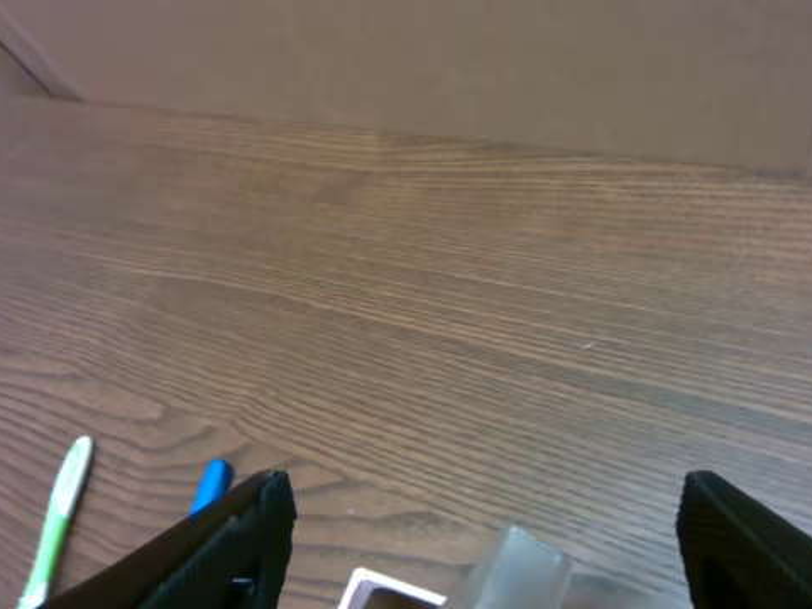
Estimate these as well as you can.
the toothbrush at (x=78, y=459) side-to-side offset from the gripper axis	Left by 9 inches
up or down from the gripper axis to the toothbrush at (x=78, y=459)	Down
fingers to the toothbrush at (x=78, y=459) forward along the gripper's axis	7 inches
